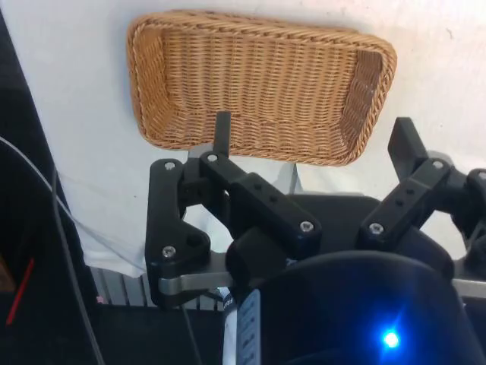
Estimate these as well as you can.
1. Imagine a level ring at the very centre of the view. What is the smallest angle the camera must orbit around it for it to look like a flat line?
44 degrees
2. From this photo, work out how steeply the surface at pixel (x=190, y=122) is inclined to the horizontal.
59 degrees
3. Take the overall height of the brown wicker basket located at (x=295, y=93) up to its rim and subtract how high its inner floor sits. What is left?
5.2 cm
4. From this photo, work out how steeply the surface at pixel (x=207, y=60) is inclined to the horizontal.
1 degree
